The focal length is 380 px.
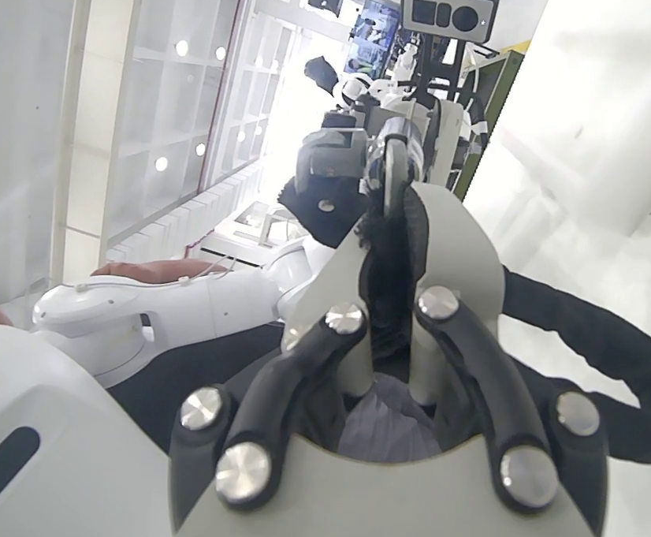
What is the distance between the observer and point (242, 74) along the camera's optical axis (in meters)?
5.736

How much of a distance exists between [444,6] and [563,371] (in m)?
0.299

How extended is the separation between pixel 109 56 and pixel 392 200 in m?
4.741

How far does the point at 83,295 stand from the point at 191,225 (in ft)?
18.790

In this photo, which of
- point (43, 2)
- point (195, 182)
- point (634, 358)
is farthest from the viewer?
point (195, 182)

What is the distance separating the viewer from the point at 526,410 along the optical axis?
0.064m

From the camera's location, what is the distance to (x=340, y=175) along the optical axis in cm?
12.6

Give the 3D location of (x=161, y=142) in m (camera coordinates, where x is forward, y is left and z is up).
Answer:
(5.221, 2.180, 1.673)

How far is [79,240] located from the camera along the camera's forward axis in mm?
4742

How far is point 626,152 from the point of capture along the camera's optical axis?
22.2 centimetres

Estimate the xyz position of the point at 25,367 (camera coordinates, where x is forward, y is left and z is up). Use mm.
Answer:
(361, 253, -83)

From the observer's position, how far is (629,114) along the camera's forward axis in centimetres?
21.8

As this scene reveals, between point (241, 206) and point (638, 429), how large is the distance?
6537 millimetres

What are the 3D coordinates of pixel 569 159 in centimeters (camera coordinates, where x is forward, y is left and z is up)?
(33.3, -24.2, 10.6)

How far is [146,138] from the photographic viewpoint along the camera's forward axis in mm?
4904

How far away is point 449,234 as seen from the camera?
0.318ft

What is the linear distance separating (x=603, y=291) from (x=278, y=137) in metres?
6.517

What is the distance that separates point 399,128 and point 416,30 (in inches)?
6.48

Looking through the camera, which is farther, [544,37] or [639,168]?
[544,37]

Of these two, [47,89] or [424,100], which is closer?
[424,100]

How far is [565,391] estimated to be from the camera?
72 millimetres

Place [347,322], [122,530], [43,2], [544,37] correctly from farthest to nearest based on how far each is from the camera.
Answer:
[43,2] → [544,37] → [122,530] → [347,322]

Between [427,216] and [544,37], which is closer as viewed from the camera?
[427,216]
